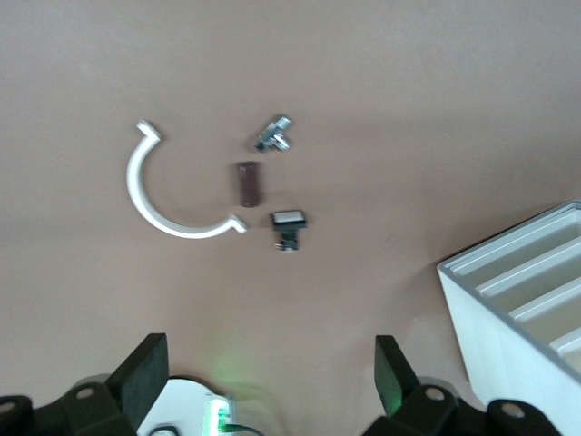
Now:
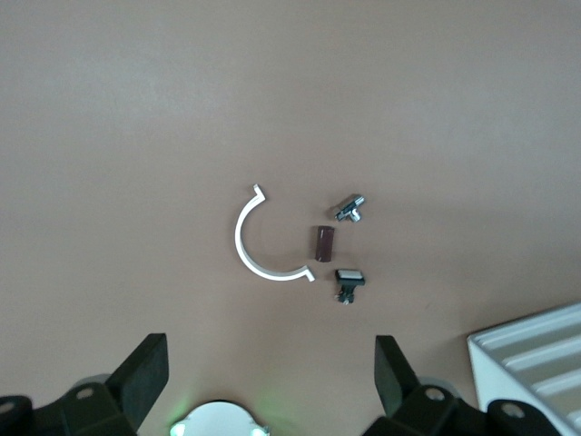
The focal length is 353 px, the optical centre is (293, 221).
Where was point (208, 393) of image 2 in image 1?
hidden
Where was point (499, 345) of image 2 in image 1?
[472, 270]
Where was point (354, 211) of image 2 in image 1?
[279, 137]
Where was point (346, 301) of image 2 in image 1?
[289, 249]
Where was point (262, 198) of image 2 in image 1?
[156, 138]
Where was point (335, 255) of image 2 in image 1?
[266, 196]
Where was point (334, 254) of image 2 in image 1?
[264, 195]
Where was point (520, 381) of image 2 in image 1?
[496, 308]
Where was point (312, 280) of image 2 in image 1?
[243, 230]
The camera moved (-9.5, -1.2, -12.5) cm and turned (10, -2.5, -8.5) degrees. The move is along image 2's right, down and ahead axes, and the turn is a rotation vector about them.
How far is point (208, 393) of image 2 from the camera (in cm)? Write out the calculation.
In image 1: hidden, so can't triangulate
Depth ≈ 69.9 cm
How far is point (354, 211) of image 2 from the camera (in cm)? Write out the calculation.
In image 1: (279, 137)
Lens distortion: small
With the camera's turn undone = (279, 137) rotated by (-10, 2.5, 8.5) degrees = (302, 200)
Parallax in x = 302 - 354 = -52 px
Pixels from centre = 302 - 293 = 9 px
Depth = (focal length × move right - pixels from centre × move ahead) / parallax = (353 × (-9.5) - 9 × (-12.5)) / (-52) = (-3353.5 - (-112.5)) / (-52) = -3241 / (-52) = 62.3 cm
